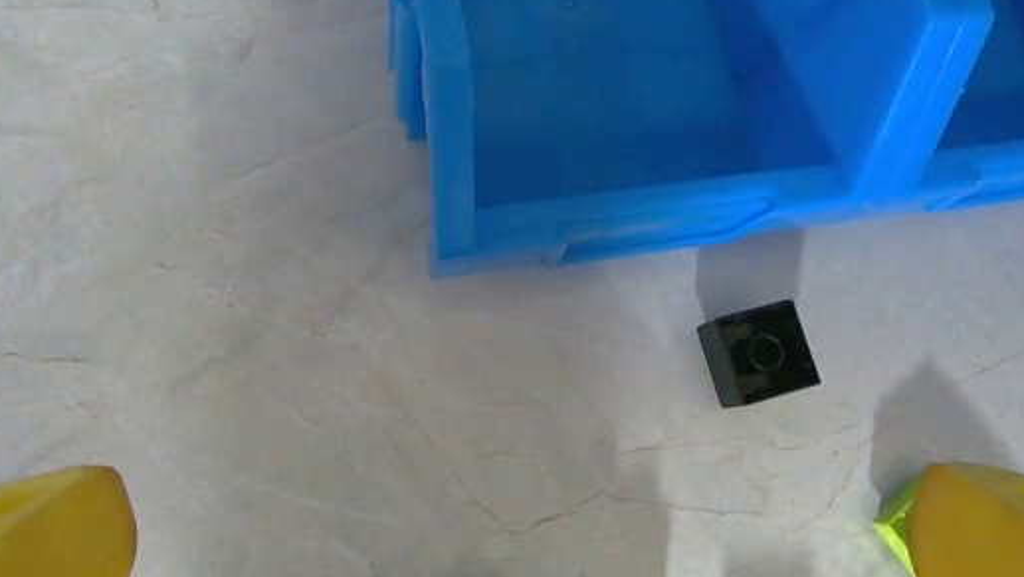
- If this image were split down the middle into two tiles, which tile would lack the small black cube located at (755,349), right or left?
- left
- If the right half of the photo were blacked out, could you still see the small black cube located at (755,349)?
- no
